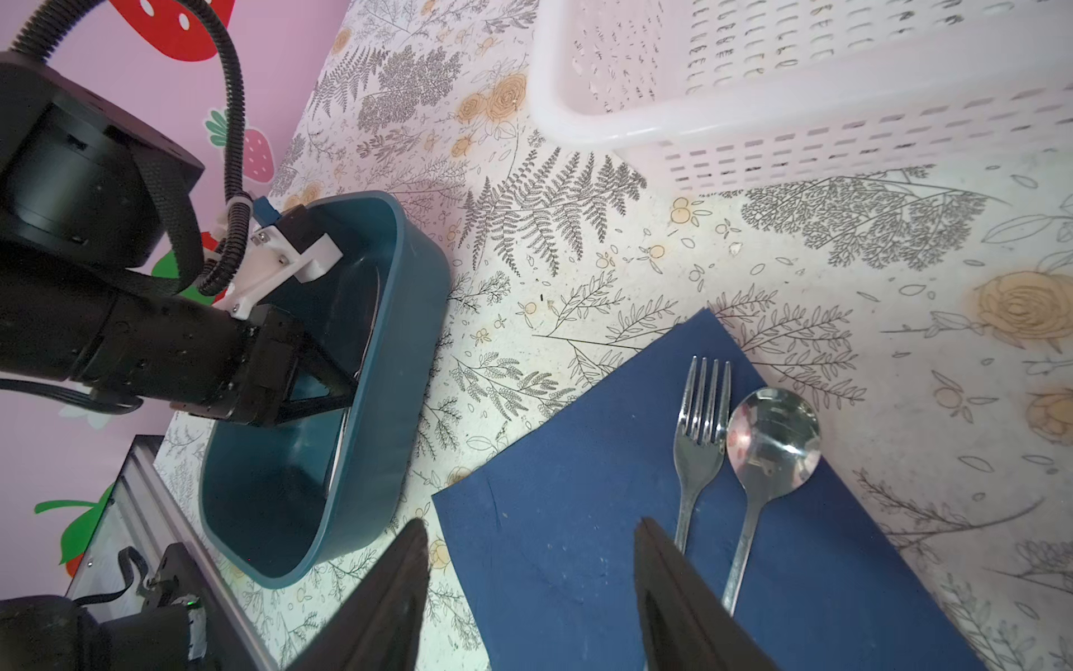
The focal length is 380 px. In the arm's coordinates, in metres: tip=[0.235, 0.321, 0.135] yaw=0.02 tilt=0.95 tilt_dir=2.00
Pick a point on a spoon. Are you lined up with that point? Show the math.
Spoon: pixel (775, 435)
Spot straight below the gripper: (640, 511)
Gap right in the image ≈ 0.065 m
Gap up in the image ≈ 0.030 m
Image right, in the arm's axes = (cos(yaw), sin(yaw)) = (cos(0.02), sin(0.02)) = (1.000, 0.020)
Image up, in the arm's axes = (-sin(yaw), cos(yaw)) = (-0.020, 1.000)
Move = gap right × image right + gap up × image up = 0.065 × (1.000, 0.020) + 0.030 × (-0.020, 1.000) = (0.064, 0.031) m
Goal = tip + move = (0.235, 0.321) + (0.064, 0.031) = (0.299, 0.352) m
Length of the move = √(0.064² + 0.031²) = 0.071 m
Lined up (within 0.02 m)? 0.071 ≥ 0.02, so no
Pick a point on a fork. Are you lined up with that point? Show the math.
Fork: pixel (699, 448)
Spot straight below the gripper: (640, 511)
Gap right in the image ≈ 0.032 m
Gap up in the image ≈ 0.027 m
Image right, in the arm's axes = (cos(yaw), sin(yaw)) = (cos(0.02), sin(0.02)) = (1.000, 0.020)
Image up, in the arm's axes = (-sin(yaw), cos(yaw)) = (-0.020, 1.000)
Move = gap right × image right + gap up × image up = 0.032 × (1.000, 0.020) + 0.027 × (-0.020, 1.000) = (0.031, 0.028) m
Goal = tip + move = (0.235, 0.321) + (0.031, 0.028) = (0.266, 0.349) m
Length of the move = √(0.031² + 0.028²) = 0.042 m
Lined up (within 0.02 m)? 0.042 ≥ 0.02, so no
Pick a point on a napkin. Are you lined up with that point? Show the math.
Napkin: pixel (552, 523)
Spot straight below the gripper: (640, 511)
Gap right in the image ≈ -0.050 m
Gap up in the image ≈ -0.007 m
Image right, in the arm's axes = (cos(yaw), sin(yaw)) = (cos(0.02), sin(0.02)) = (1.000, 0.020)
Image up, in the arm's axes = (-sin(yaw), cos(yaw)) = (-0.020, 1.000)
Move = gap right × image right + gap up × image up = -0.050 × (1.000, 0.020) + (-0.007) × (-0.020, 1.000) = (-0.050, -0.008) m
Goal = tip + move = (0.235, 0.321) + (-0.050, -0.008) = (0.185, 0.313) m
Length of the move = √((-0.050)² + (-0.008)²) = 0.051 m
Lined up (within 0.02 m)? 0.051 ≥ 0.02, so no
